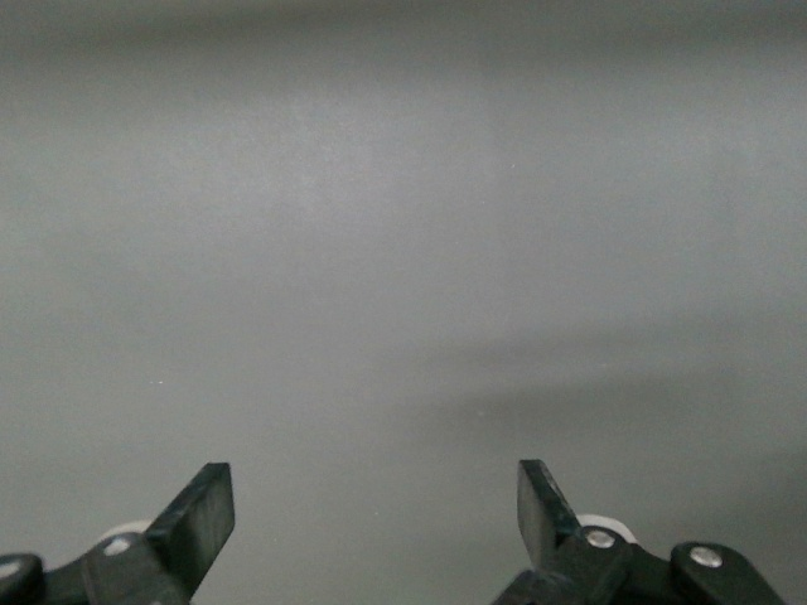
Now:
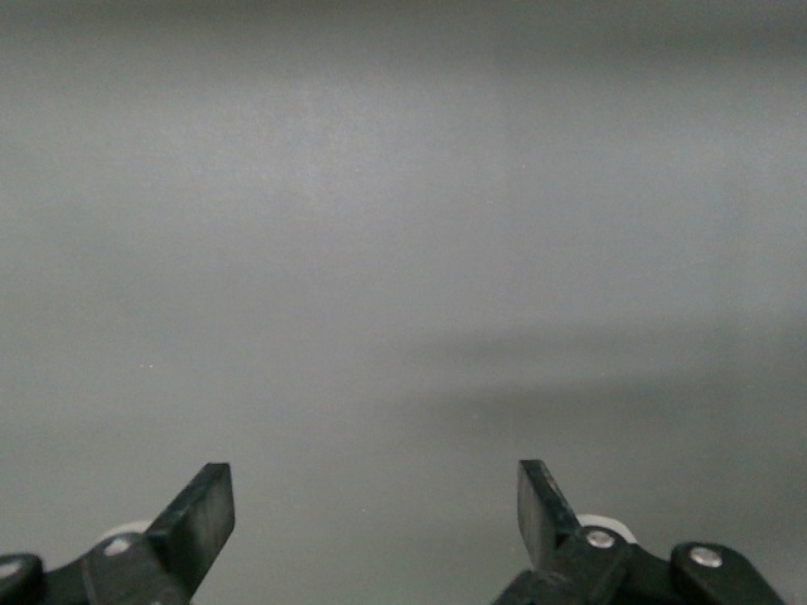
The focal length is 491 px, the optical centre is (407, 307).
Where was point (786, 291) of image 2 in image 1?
[780, 273]
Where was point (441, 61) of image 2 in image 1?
[427, 68]
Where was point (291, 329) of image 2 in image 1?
[296, 338]
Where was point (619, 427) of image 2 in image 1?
[624, 417]
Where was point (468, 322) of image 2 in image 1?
[468, 321]
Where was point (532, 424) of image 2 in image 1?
[538, 418]
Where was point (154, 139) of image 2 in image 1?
[152, 160]
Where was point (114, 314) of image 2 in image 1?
[121, 333]
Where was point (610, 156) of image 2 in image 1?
[598, 151]
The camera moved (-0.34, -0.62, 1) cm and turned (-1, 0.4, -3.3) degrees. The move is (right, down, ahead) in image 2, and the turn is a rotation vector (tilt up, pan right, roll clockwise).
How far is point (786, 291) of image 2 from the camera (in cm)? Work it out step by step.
Match in image 1: (780, 273)
Lens distortion: small
With the camera's turn undone = (780, 273) rotated by (1, -0.4, 3.3) degrees = (777, 286)
Parallax in x = 777 − 786 = -9 px, too small to triangulate
Depth ≈ 55.0 cm
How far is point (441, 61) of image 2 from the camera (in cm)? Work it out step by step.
Match in image 1: (427, 68)
Lens distortion: small
With the camera's turn undone = (427, 68) rotated by (1, -0.4, 3.3) degrees = (438, 59)
Parallax in x = 438 − 441 = -3 px, too small to triangulate
Depth ≈ 51.4 cm
